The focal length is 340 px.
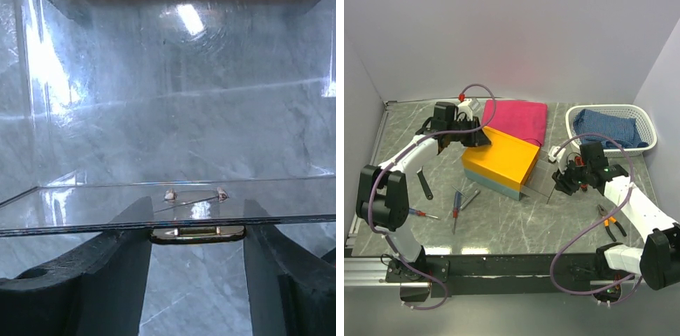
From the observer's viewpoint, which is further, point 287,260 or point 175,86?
point 175,86

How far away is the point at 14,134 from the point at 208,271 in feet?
0.558

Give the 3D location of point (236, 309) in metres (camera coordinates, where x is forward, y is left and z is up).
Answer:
(0.259, -0.053, -0.109)

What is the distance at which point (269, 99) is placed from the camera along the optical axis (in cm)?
24.0

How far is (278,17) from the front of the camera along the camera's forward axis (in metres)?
0.233

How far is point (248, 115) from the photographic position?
242mm

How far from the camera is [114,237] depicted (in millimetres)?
105

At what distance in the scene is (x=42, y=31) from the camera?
0.799 feet

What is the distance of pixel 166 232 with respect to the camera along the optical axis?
0.131m

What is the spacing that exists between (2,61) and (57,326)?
0.231 m

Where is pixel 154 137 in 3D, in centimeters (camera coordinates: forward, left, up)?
(24.7, 0.9, 2.2)

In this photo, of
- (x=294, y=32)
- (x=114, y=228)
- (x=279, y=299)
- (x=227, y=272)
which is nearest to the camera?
(x=279, y=299)

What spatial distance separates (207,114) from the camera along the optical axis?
0.243 m

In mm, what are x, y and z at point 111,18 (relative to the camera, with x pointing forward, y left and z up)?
(240, 38, 102)

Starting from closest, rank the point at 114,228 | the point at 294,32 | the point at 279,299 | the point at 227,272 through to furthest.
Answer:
the point at 279,299
the point at 114,228
the point at 294,32
the point at 227,272

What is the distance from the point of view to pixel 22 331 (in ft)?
0.184

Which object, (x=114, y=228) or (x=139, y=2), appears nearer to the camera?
(x=114, y=228)

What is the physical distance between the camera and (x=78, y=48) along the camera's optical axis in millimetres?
243

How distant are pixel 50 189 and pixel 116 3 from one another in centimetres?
13.7

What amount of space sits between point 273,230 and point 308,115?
160 millimetres

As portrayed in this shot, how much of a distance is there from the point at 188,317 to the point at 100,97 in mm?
176

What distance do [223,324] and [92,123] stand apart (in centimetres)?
18.1

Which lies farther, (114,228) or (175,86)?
(175,86)
